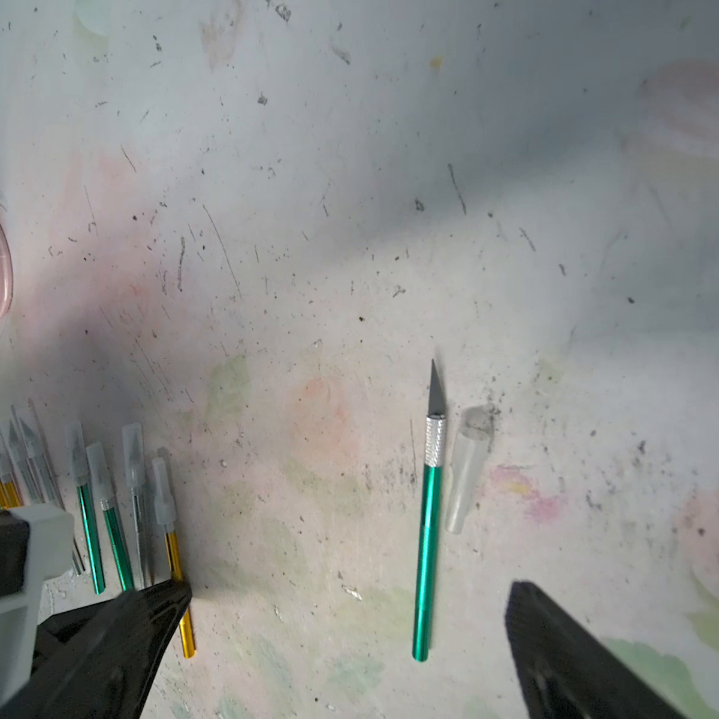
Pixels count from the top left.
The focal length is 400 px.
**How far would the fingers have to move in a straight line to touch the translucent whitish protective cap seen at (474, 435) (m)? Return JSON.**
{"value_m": 0.098}

